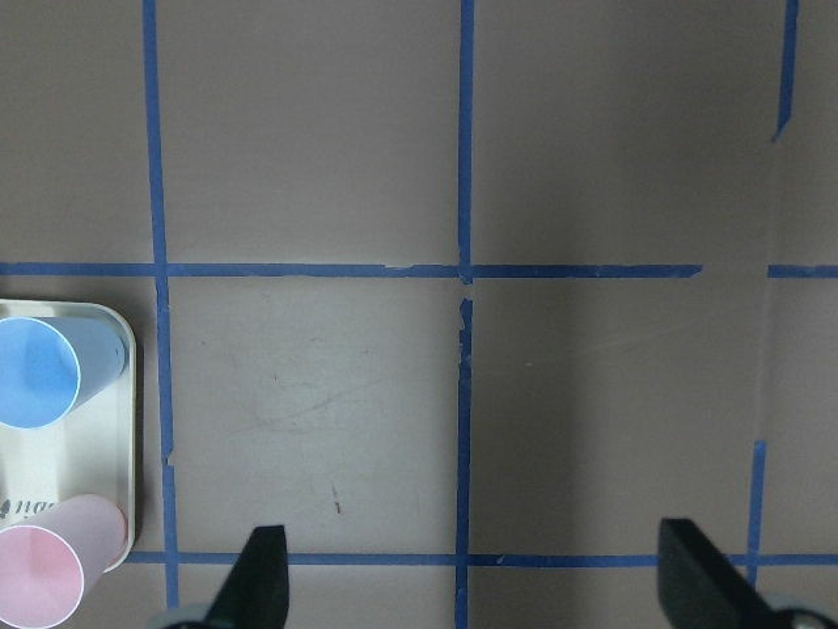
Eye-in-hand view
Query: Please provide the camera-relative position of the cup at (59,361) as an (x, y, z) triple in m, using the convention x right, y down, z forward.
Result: (-0.276, 0.034, 0.461)
